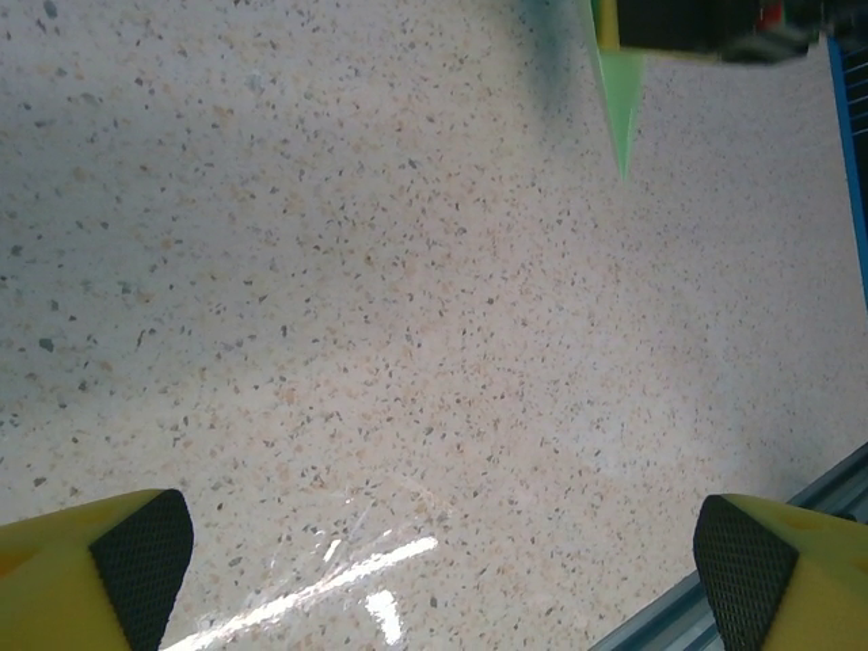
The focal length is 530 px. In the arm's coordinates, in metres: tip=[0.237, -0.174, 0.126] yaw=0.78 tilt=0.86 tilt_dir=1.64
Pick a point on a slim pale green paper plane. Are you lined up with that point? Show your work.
Slim pale green paper plane: at (616, 68)
Where the gripper would land if lowered vertically: (245, 457)
Error right in the picture ≈ 0.146 m
Error up in the picture ≈ 0.176 m
Picture right, in the arm's axes = (cos(yaw), sin(yaw)) = (cos(0.78), sin(0.78)) = (0.711, 0.703)
Picture up, in the arm's axes = (-sin(yaw), cos(yaw)) = (-0.703, 0.711)
Move = error right × picture right + error up × picture up = 0.146 × (0.711, 0.703) + 0.176 × (-0.703, 0.711) = (-0.020, 0.228) m
Goal = tip + move = (0.237, -0.174) + (-0.020, 0.228) = (0.217, 0.054) m
Distance to move = √((-0.020)² + 0.228²) = 0.229 m
Lined up (within 0.02 m)? 0.229 ≥ 0.02, so no
